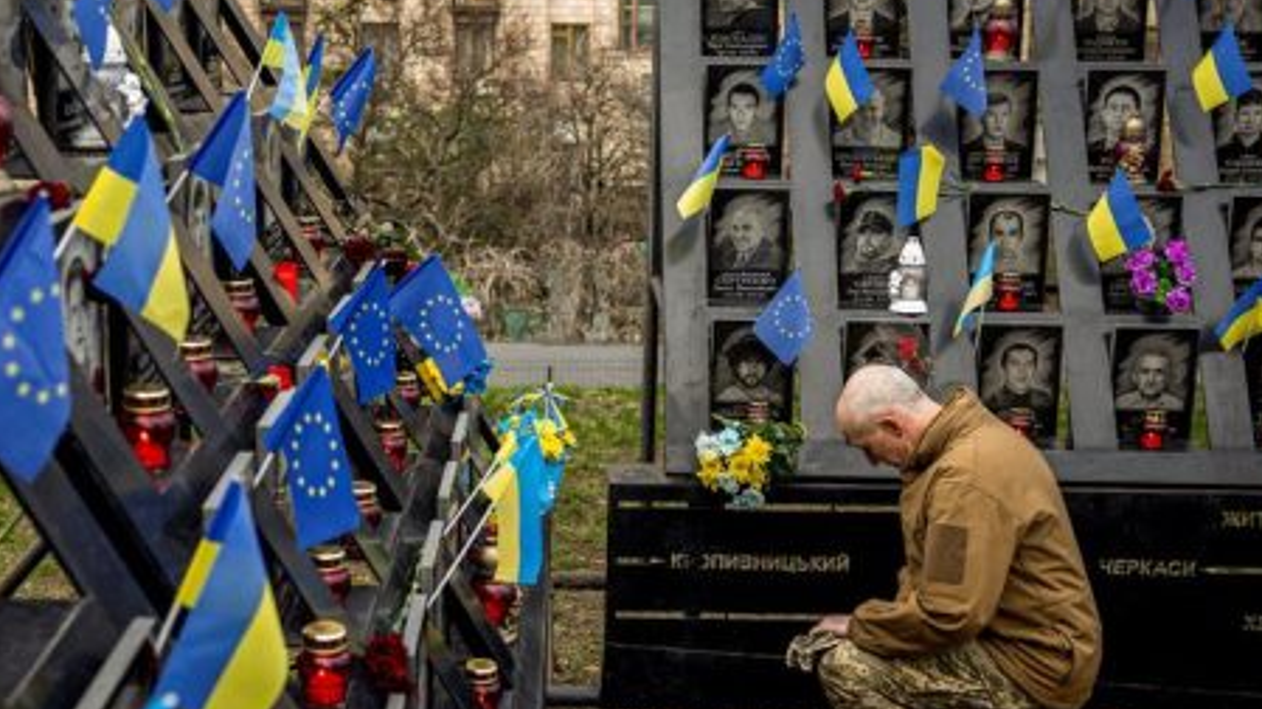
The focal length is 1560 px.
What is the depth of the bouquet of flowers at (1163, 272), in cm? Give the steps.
Edges: (1172, 237), (1172, 315)
Real size: about 31.7 cm
Size in the image = 315 - 237 = 78 px
Depth = focal length * real size / size in the image = 1560 * 31.7 / 78 = 634.0 cm
